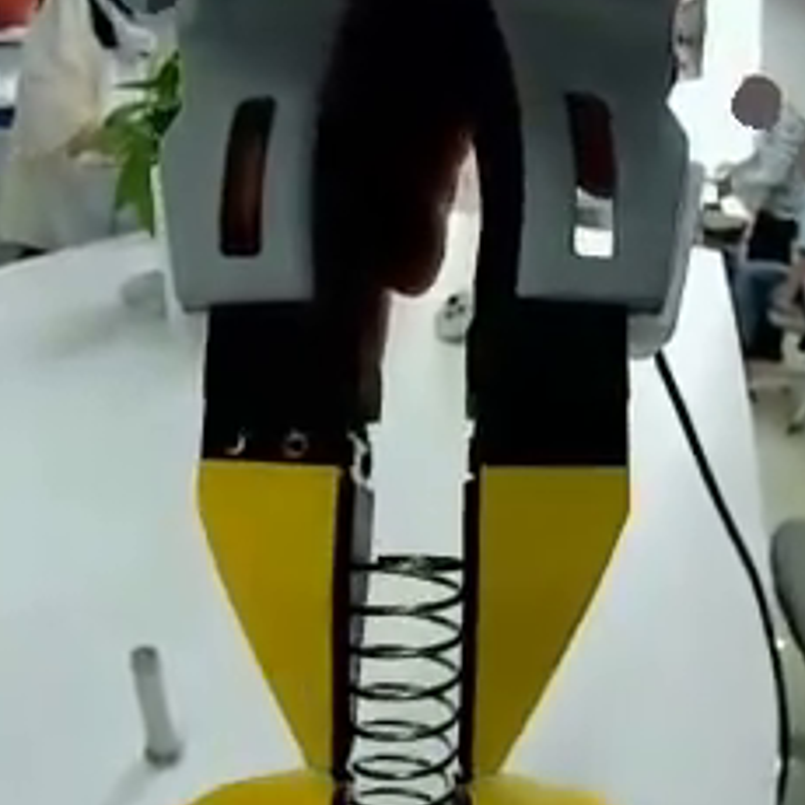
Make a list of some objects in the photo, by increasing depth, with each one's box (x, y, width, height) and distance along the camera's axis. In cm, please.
- silver metal bolt: [130, 644, 52, 126]; 27.1 cm
- green potted plant: [91, 49, 91, 185]; 70.1 cm

